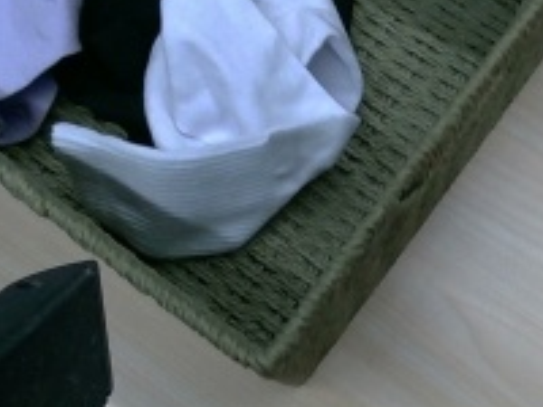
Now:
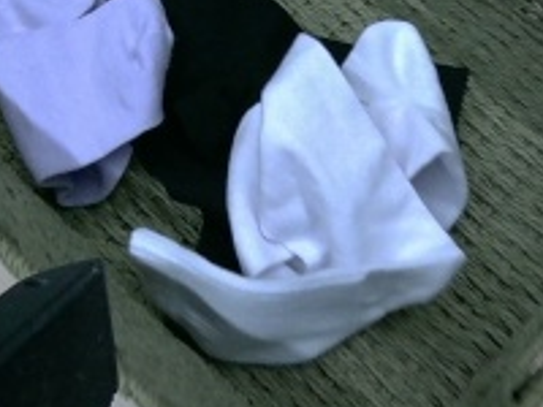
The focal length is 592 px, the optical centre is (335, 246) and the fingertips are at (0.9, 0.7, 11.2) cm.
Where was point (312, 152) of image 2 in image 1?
[210, 41]
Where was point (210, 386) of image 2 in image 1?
[149, 279]
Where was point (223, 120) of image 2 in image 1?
[138, 49]
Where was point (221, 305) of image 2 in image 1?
[142, 184]
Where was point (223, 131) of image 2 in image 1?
[139, 58]
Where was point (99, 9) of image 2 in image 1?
out of view
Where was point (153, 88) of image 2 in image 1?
[67, 19]
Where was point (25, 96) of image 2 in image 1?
out of view
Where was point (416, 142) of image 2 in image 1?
[308, 33]
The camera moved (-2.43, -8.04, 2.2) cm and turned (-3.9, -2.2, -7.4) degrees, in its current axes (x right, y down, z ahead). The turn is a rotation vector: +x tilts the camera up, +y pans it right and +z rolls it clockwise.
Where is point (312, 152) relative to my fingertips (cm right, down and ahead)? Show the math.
Match in image 1: (210, 41)
Lens distortion: small
Corrected for the turn = (210, 41) rotated by (3.9, 2.2, 7.4) degrees = (261, -17)
Parallax in y = -17 - 152 = -169 px
Pixels from centre = -17 - 246 = -263 px
Depth = (focal length · move down - pixels from centre · move ahead) / parallax = (592 · (-8.04) - (-263) · 2.2) / (-169) = (-4759.68 - (-578.6)) / (-169) = -4181.08 / (-169) = 24.7 cm
Right of the camera = (x - centre x) · depth / focal length = (312 - 335) · 24.7 / 592 = -1.0 cm
Down from the camera = (y - centre y) · depth / focal length = (152 - 246) · 24.7 / 592 = -3.9 cm
From the fingertips = (right, down, depth) - fingertips = (-1.0, -3.9, 24.7) - (0.9, 0.7, 11.2) = (-1.9, -4.6, 13.5) cm
Would the fingertips close on that exact spot? no
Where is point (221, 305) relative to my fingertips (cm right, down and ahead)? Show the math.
Match in image 1: (142, 184)
Lens distortion: small
Corrected for the turn = (142, 184) rotated by (3.9, 2.2, 7.4) degrees = (177, 121)
Parallax in y = 121 - 305 = -184 px
Pixels from centre = 121 - 246 = -125 px
Depth = (focal length · move down - pixels from centre · move ahead) / parallax = (592 · (-8.04) - (-125) · 2.2) / (-184) = (-4759.68 - (-275)) / (-184) = -4484.68 / (-184) = 24.4 cm
Right of the camera = (x - centre x) · depth / focal length = (221 - 335) · 24.4 / 592 = -4.7 cm
Down from the camera = (y - centre y) · depth / focal length = (305 - 246) · 24.4 / 592 = 2.4 cm
From the fingertips = (right, down, depth) - fingertips = (-4.7, 2.4, 24.4) - (0.9, 0.7, 11.2) = (-5.6, 1.7, 13.2) cm
Would the fingertips close on that exact spot? no
